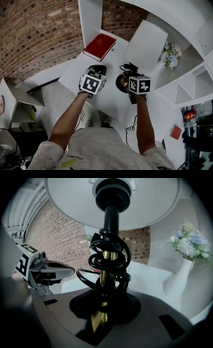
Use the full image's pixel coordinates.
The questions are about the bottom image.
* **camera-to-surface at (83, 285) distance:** 33 cm
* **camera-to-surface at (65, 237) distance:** 62 cm
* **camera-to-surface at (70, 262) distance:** 78 cm
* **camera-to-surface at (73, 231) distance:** 58 cm
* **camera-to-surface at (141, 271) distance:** 33 cm
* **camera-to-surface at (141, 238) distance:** 59 cm
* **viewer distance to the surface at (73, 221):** 52 cm
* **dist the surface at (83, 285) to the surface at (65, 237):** 79 cm
